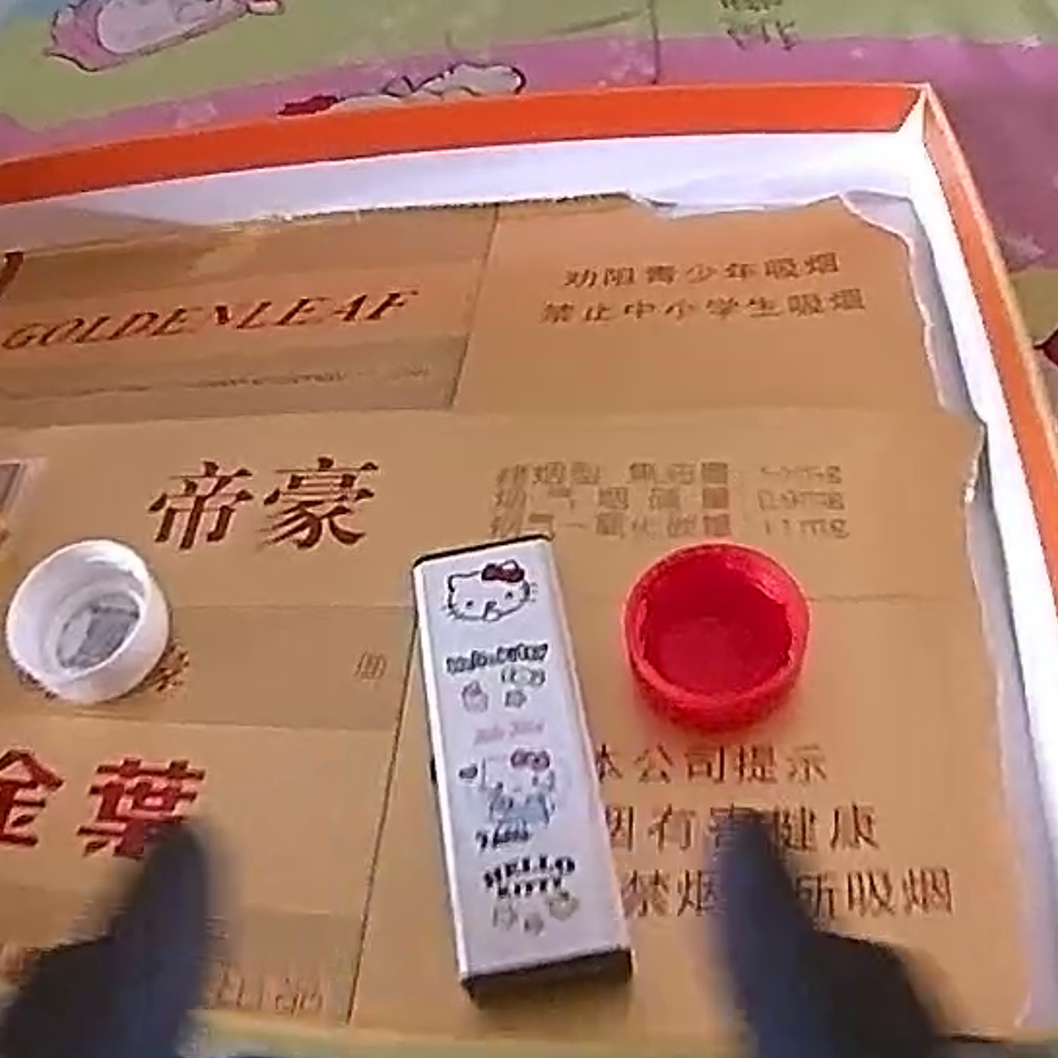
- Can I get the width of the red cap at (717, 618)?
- 31 millimeters
